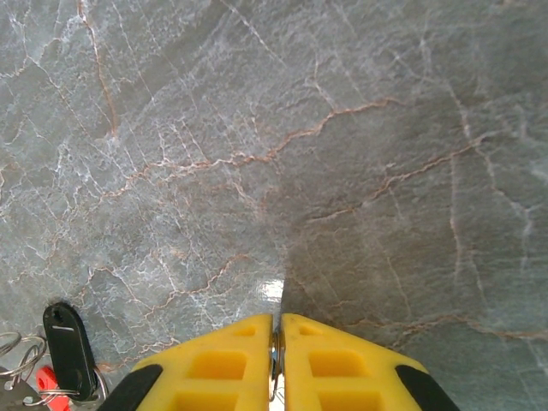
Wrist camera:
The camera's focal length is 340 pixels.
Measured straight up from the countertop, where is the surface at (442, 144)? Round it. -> 0.00 metres
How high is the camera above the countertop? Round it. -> 0.07 metres
